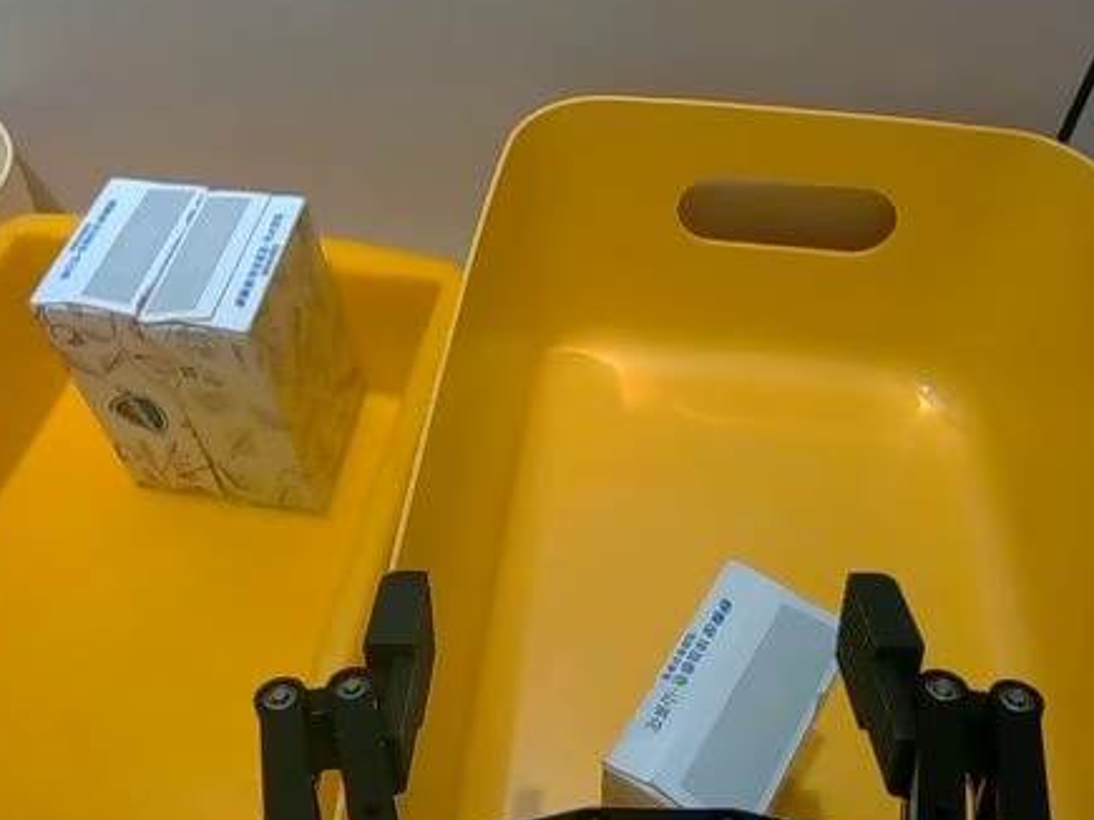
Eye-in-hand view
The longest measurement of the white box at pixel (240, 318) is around 113mm.
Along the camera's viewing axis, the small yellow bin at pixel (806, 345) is 412mm out.
